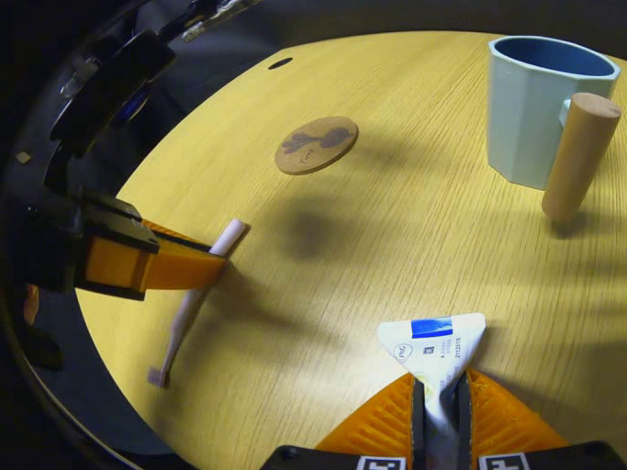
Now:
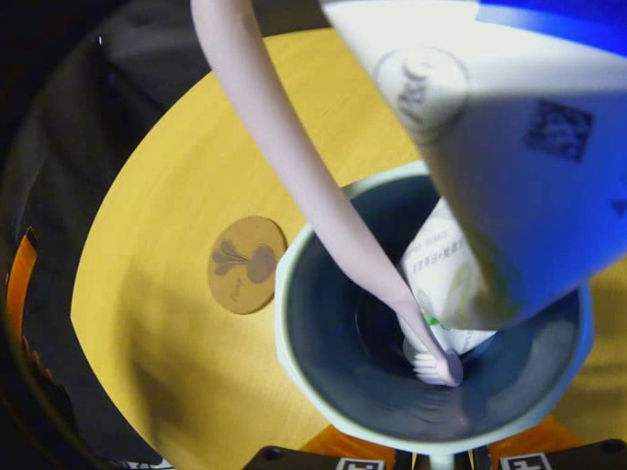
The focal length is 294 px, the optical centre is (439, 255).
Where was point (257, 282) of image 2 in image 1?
[329, 146]
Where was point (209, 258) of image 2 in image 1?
[278, 148]
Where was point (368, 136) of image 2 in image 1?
[409, 77]
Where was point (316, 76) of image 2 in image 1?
[353, 58]
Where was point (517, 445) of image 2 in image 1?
on the gripper
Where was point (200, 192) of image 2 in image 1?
[264, 120]
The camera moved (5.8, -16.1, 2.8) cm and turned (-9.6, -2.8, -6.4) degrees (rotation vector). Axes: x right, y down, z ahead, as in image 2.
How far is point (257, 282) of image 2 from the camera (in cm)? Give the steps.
Same point in image 1: (329, 146)
Lens distortion: too large to triangulate
Depth: about 16.7 cm
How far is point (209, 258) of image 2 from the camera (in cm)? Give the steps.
Same point in image 1: (278, 148)
Lens distortion: too large to triangulate
Depth: about 17.2 cm
